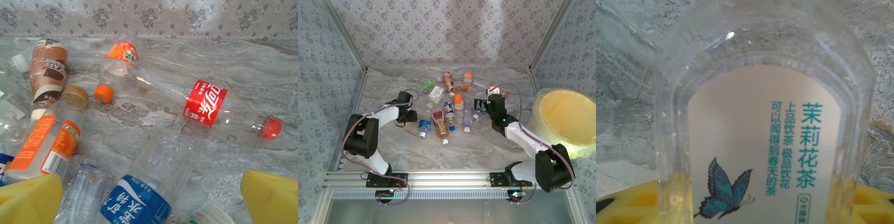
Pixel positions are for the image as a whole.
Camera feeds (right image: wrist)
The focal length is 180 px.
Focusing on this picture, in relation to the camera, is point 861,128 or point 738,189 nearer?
point 738,189

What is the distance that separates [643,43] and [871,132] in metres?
0.133

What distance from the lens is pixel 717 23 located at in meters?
0.092

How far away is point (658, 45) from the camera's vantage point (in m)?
0.092

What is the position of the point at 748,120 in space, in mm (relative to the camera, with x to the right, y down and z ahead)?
(0, 2, 48)

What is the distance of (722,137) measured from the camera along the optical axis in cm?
4.9

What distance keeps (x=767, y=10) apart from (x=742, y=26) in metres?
0.015

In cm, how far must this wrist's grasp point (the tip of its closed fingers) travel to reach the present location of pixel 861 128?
6.9

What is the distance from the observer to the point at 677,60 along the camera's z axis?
0.094 meters

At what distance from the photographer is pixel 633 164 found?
3.92 inches

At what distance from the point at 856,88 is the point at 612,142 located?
0.136 m

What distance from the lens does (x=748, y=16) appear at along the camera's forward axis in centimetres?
9.2

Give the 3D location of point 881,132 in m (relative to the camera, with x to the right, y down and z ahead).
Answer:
(0.077, 0.011, 0.103)

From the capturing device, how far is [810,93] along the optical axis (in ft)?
0.157

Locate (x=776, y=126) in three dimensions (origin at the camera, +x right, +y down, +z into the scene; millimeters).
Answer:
(8, 4, 48)

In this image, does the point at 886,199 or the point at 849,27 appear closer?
the point at 886,199

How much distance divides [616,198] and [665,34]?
0.247 ft

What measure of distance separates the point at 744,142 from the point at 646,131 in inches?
2.87

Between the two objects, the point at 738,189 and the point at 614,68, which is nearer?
the point at 738,189

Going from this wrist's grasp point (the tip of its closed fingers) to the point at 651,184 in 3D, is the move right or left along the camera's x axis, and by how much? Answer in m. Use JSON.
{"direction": "left", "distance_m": 0.040}

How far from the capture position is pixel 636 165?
0.100m

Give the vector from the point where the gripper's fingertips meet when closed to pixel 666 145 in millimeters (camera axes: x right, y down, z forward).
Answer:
(-45, -17, 6)

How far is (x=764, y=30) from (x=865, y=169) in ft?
0.318

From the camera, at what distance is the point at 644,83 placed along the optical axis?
0.094 meters
